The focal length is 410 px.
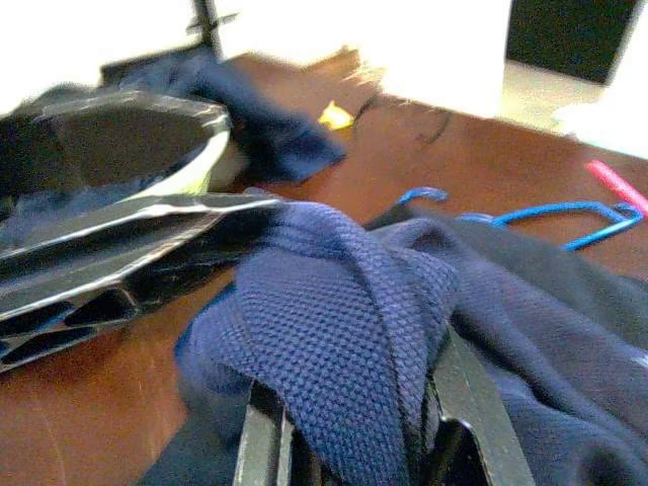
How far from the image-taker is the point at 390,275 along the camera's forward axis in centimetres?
7.0

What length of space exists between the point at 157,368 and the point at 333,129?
0.371 metres

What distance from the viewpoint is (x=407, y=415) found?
0.204ft

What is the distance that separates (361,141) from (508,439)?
1.525ft

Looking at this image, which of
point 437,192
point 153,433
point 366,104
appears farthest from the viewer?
point 366,104

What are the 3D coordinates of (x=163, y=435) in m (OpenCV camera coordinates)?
(-0.093, 0.115, 0.239)

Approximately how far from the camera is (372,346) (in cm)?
6.3

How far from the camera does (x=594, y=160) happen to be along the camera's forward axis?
412 millimetres

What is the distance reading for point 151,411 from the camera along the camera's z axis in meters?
0.252

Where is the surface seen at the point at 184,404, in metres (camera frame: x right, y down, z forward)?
(-0.084, 0.101, 0.250)

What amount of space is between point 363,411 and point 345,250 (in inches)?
1.08

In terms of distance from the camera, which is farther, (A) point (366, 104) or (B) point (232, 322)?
(A) point (366, 104)

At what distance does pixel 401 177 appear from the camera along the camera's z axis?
43.3 cm

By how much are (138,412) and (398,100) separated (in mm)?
496

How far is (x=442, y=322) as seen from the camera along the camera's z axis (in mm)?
73

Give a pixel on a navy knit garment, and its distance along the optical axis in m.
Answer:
(344,305), 0.068 m

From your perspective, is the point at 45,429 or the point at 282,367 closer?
the point at 282,367

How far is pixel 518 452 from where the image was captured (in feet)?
0.198
